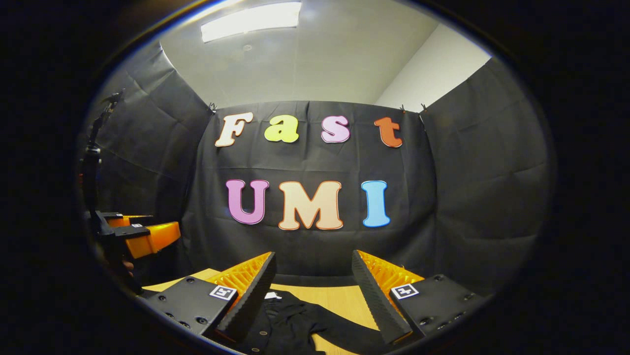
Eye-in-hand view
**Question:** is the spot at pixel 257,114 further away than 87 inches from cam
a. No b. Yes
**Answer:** a

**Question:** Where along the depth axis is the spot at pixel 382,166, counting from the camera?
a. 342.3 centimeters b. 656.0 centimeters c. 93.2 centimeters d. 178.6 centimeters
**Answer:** c

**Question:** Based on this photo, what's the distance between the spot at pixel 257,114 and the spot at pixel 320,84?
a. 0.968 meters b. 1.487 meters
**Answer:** b

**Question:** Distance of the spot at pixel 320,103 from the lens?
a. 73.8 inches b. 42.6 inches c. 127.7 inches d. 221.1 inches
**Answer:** b

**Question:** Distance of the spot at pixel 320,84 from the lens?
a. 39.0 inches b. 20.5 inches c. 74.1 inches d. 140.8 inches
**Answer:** c

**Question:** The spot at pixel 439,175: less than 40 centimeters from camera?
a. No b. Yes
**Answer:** a

